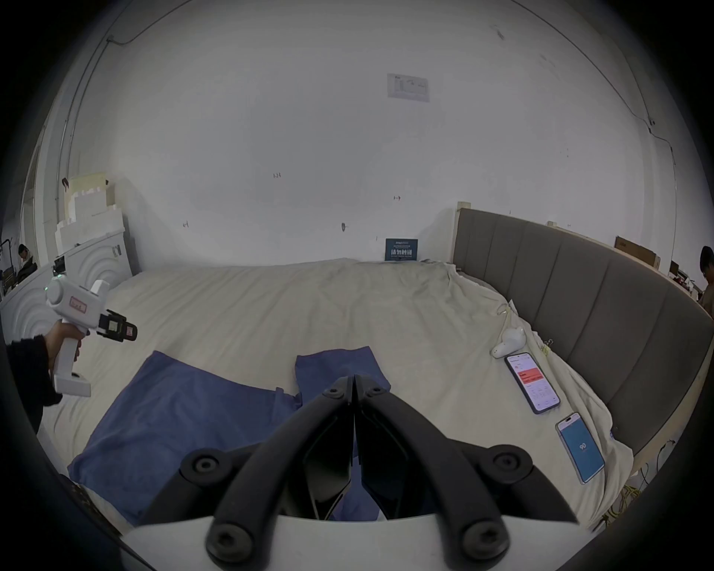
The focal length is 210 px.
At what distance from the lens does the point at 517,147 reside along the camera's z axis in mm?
861

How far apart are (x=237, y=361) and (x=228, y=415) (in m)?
0.143

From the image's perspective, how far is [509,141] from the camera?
0.849m

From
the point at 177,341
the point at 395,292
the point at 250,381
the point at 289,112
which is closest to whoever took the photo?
the point at 250,381

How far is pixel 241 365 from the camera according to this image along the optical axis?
394mm

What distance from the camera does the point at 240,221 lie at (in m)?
1.006

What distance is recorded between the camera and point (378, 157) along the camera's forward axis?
36.22 inches

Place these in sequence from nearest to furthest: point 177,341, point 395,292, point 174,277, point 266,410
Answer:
1. point 266,410
2. point 177,341
3. point 395,292
4. point 174,277

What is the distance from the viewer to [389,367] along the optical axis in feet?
1.346

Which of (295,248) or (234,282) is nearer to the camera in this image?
(234,282)

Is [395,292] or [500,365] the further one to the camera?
[395,292]

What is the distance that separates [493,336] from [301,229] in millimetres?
968

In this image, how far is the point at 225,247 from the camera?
1.055 meters

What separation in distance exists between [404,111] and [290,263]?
1.017 m

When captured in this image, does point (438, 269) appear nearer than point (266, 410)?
No

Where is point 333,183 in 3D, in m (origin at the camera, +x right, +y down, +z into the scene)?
(-0.120, -0.507, 0.966)

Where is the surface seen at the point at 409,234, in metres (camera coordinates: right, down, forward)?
(0.279, -0.278, 1.082)

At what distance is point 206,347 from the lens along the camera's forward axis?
0.427 m

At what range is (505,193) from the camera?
38.81 inches

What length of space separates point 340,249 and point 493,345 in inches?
33.68

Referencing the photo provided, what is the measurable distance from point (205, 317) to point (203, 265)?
0.753 metres

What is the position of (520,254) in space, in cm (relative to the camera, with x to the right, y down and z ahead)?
(50.4, -9.8, 52.5)

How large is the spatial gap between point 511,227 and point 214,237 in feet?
4.672
